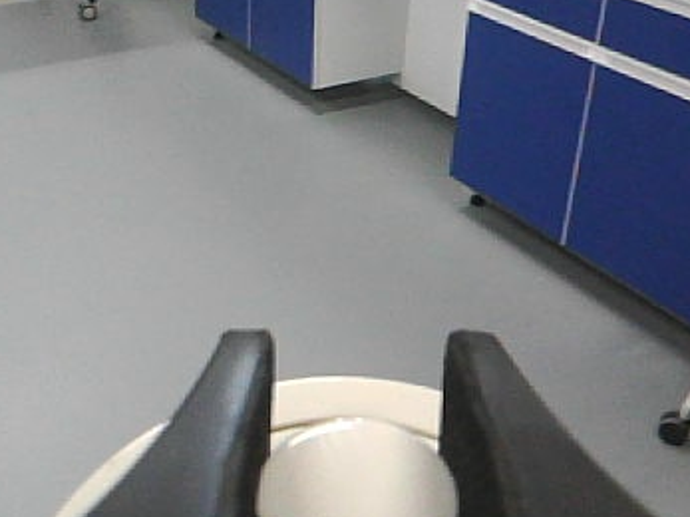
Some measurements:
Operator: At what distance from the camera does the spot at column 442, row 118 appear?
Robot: 292cm
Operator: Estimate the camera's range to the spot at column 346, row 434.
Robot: 12cm
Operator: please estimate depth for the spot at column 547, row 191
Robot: 213cm
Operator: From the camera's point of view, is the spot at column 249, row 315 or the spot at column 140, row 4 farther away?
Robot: the spot at column 140, row 4
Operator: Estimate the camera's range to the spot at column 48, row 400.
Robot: 174cm
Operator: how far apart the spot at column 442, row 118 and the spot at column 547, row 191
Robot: 84cm
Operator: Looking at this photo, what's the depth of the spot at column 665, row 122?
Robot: 182cm
